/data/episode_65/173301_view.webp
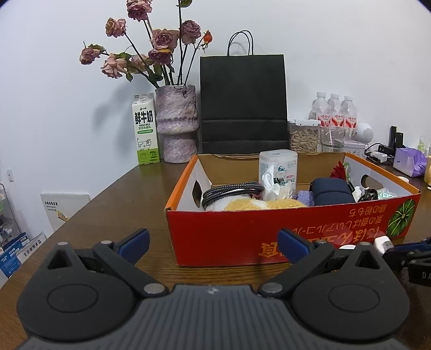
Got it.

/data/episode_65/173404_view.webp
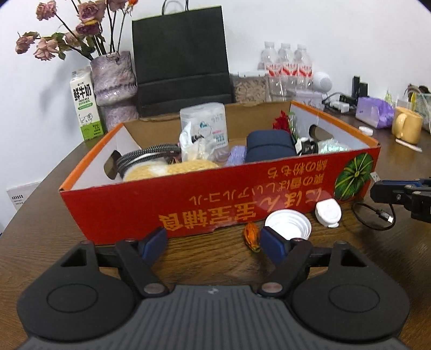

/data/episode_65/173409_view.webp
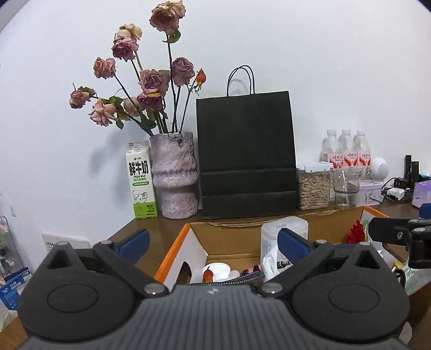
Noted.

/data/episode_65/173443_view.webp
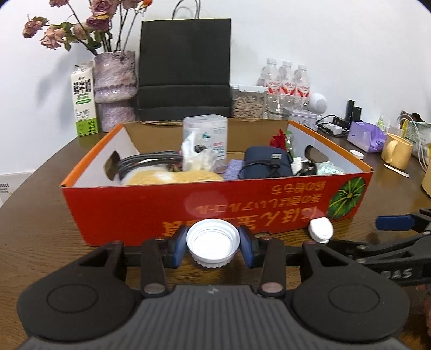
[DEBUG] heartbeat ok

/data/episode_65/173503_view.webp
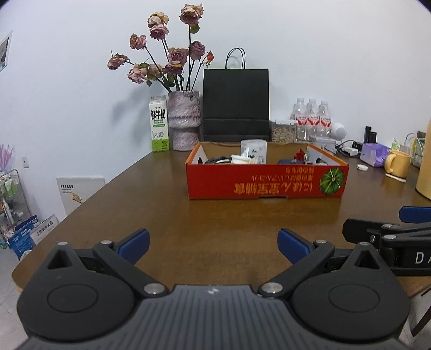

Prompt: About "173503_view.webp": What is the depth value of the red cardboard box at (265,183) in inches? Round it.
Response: It's 14 inches away.

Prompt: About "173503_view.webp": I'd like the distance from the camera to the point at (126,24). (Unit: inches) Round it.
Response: The point at (126,24) sits about 28 inches away.

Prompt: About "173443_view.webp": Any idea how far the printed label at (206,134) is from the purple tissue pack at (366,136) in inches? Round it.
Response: approx 20 inches

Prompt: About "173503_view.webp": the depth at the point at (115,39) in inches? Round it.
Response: It's about 29 inches away.

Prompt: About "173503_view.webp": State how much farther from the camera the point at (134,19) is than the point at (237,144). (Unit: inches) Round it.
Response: by 5 inches

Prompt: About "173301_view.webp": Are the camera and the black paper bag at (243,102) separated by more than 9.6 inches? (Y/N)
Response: Y

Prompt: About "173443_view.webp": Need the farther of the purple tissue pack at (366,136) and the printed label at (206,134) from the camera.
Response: The purple tissue pack is deeper.

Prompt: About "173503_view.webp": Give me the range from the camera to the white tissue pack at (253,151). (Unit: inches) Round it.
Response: Depth: 19 inches.

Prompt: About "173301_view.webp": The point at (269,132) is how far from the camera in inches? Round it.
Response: Its depth is about 23 inches.

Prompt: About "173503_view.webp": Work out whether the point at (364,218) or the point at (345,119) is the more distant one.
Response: The point at (345,119) is further.

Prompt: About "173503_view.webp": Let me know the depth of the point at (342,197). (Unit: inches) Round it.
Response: 15 inches.

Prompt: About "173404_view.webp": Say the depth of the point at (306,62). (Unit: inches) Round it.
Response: About 22 inches.

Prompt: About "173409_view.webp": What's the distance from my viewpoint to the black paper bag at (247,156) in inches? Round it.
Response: Estimated at 21 inches.

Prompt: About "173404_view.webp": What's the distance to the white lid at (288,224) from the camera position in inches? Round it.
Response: I'd say 7 inches.

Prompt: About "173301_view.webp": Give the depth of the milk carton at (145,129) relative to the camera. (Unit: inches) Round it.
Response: It's 24 inches away.

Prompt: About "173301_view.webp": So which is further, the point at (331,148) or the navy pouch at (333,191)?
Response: The point at (331,148) is deeper.

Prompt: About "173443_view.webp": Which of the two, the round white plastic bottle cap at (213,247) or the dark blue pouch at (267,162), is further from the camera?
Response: The dark blue pouch is further.

